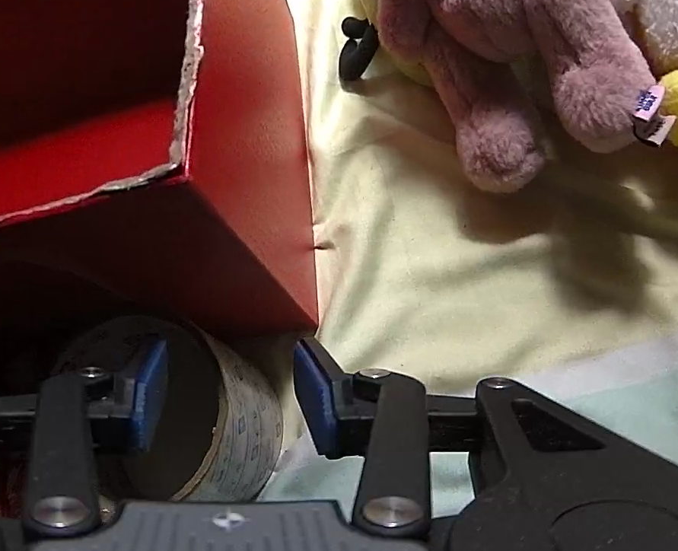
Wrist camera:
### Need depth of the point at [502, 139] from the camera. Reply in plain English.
The depth is 20.9 cm.

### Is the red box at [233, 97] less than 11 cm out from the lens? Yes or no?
No

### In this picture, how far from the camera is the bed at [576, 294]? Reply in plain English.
Estimated at 22.2 cm.

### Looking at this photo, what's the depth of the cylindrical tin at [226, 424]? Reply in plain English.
17.4 cm, roughly.

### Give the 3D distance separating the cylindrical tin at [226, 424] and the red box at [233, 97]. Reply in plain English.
About 10.3 cm apart.

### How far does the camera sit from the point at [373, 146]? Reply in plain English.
Around 26.1 cm.

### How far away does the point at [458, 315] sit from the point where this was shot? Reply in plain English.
The camera is 23.0 cm from the point at [458, 315].

